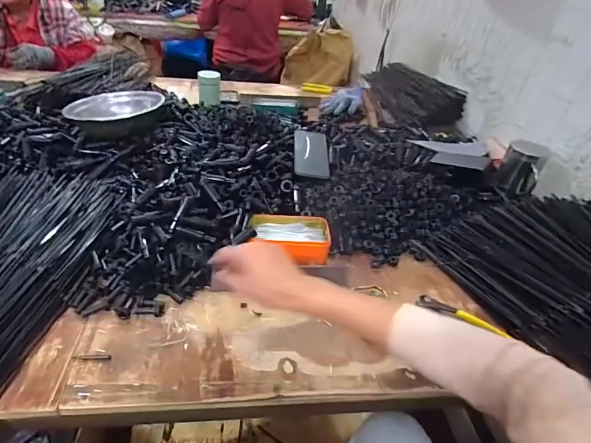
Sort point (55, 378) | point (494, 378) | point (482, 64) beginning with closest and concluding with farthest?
point (494, 378) → point (55, 378) → point (482, 64)

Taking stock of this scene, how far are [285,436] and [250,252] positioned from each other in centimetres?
85.4

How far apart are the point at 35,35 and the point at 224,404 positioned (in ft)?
4.831

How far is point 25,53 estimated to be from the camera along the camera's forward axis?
46.54 inches

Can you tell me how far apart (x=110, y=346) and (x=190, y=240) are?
192 mm

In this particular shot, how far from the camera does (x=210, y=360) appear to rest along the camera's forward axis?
493 millimetres

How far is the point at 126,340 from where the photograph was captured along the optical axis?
19.66 inches

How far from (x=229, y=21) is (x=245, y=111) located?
111.1 cm

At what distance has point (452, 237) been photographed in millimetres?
712

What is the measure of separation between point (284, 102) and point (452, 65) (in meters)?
0.522

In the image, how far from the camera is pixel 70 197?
0.665 meters

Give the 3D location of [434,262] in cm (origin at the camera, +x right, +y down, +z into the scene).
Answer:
(24.5, 7.2, 68.5)

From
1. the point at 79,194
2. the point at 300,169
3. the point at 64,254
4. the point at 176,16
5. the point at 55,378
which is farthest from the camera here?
the point at 176,16

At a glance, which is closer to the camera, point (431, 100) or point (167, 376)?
point (167, 376)

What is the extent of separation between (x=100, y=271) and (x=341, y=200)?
1.454 ft

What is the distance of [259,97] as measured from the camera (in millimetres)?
1146

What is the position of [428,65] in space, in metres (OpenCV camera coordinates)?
(0.459, -0.543, 1.338)

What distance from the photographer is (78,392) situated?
1.444 ft

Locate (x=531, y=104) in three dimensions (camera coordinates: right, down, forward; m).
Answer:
(0.524, -0.261, 0.875)

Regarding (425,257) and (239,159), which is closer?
(425,257)

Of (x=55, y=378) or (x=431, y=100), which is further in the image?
(x=431, y=100)

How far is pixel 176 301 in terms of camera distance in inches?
21.82

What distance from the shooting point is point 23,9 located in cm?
121.8
